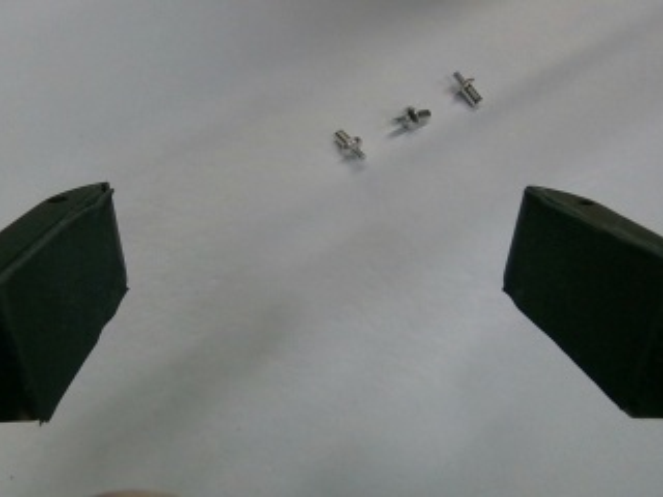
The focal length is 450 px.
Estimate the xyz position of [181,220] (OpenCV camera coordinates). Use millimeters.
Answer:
(-56, -10, 164)

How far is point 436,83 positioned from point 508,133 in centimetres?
3.9

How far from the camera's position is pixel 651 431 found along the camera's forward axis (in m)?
0.156

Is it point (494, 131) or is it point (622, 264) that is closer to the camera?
point (622, 264)

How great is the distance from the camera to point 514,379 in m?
0.156

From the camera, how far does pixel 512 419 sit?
151 mm

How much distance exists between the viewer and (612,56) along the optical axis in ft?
0.761

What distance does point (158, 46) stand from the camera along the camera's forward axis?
7.81 inches

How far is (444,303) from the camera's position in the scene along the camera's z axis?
164 millimetres

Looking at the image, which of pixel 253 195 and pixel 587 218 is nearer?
pixel 587 218

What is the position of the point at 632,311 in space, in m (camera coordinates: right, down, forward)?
(0.046, 0.010, 0.073)

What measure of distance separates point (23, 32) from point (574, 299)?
0.781 feet

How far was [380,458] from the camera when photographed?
0.458ft

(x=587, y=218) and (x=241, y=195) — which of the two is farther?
(x=241, y=195)

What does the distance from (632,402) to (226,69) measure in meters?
0.187

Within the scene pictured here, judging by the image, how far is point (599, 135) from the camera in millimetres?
209

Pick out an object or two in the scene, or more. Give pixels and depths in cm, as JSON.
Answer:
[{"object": "small screws", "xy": [411, 117], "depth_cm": 19.7}]

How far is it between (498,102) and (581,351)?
0.512 ft
